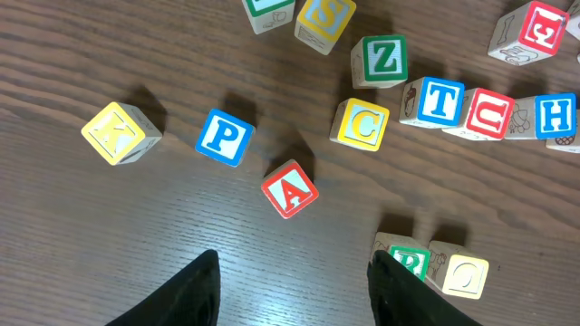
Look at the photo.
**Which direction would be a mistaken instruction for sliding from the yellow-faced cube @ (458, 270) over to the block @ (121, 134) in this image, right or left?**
Right.

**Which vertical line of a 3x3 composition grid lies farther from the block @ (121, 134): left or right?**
Right.

